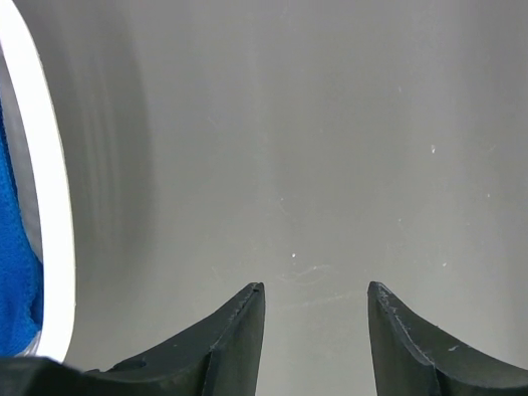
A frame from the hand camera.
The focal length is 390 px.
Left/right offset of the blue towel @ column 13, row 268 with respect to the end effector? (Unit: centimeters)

Left: 15.4 cm

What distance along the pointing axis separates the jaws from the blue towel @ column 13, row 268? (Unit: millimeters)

34 mm

